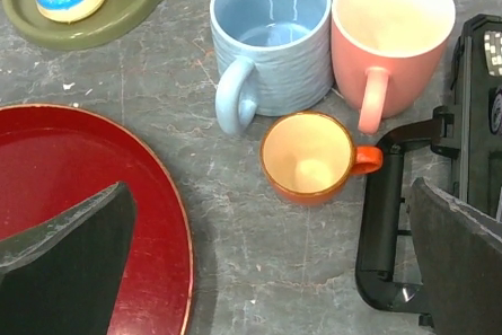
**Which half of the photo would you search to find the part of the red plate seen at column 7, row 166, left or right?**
left

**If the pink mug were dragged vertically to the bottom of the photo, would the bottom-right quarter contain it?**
yes

